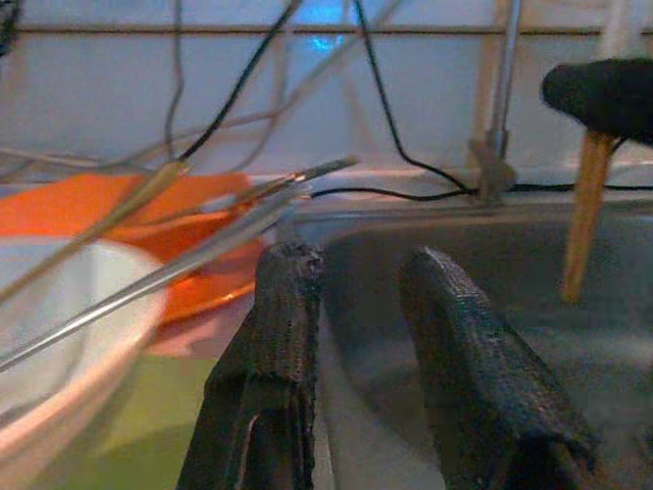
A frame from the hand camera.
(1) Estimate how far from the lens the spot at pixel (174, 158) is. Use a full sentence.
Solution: From the lens, the spot at pixel (174, 158) is about 477 millimetres away.
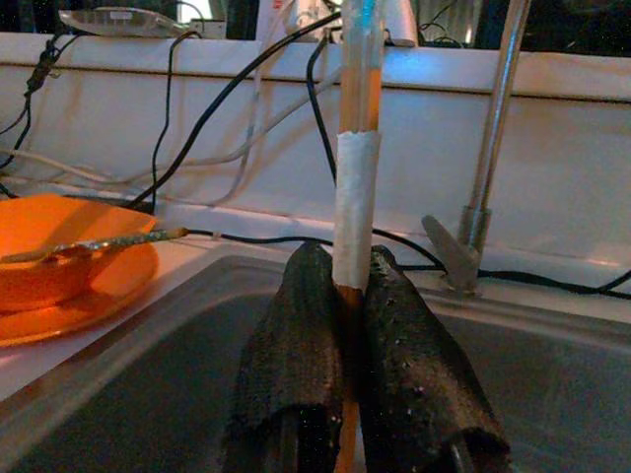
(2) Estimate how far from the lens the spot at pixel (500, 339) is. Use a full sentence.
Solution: From the lens, the spot at pixel (500, 339) is about 361 millimetres away.
